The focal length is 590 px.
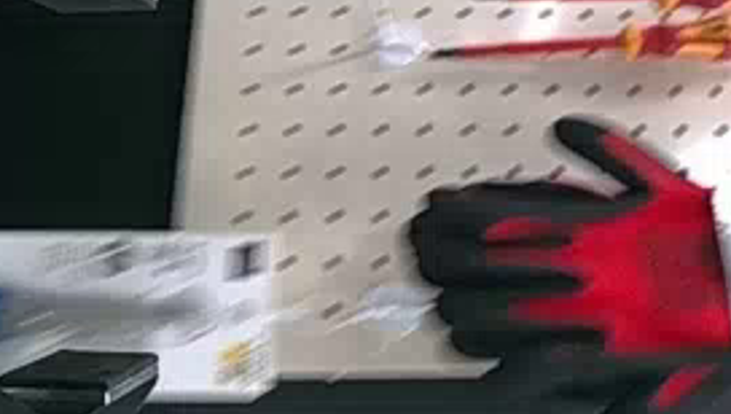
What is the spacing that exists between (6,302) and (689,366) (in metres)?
0.304

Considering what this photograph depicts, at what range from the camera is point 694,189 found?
26.1cm

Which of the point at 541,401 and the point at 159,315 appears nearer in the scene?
the point at 159,315

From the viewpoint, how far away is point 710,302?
0.243 m

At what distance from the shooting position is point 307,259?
37.2cm

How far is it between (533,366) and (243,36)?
0.296 meters

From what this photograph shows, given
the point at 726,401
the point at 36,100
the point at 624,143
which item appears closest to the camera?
the point at 624,143

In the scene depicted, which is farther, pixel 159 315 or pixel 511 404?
pixel 511 404

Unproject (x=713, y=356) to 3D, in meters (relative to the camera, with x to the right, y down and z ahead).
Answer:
(0.146, 0.063, 0.234)

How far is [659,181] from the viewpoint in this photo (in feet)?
0.856

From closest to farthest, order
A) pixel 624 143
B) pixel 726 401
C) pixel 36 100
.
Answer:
1. pixel 624 143
2. pixel 726 401
3. pixel 36 100

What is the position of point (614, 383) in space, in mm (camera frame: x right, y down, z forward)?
(102, 72, 234)

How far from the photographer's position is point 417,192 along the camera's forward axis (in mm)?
375

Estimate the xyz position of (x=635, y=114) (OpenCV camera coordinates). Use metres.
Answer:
(0.184, -0.063, 0.379)

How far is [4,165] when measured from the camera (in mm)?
404

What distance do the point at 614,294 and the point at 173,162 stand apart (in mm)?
286

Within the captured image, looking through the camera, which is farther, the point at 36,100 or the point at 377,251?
the point at 36,100

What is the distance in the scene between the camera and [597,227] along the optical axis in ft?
0.825

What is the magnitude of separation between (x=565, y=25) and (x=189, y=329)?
1.020ft

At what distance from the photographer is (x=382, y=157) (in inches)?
15.01

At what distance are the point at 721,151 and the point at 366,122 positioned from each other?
0.240 m

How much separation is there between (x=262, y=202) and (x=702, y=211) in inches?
9.97

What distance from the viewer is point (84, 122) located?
0.405 m
